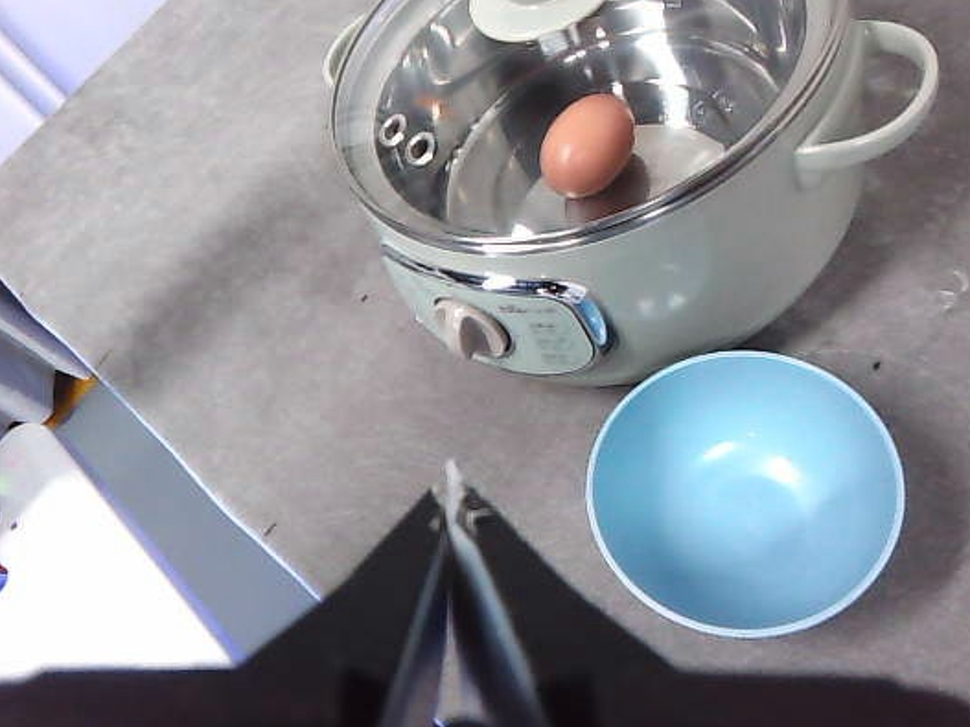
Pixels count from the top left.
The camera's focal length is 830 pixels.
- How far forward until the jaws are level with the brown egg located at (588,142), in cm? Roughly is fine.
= 31
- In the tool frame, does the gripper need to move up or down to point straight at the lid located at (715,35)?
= up
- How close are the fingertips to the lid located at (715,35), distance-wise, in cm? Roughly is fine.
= 39
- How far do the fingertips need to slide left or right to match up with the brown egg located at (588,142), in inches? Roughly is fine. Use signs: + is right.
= 3
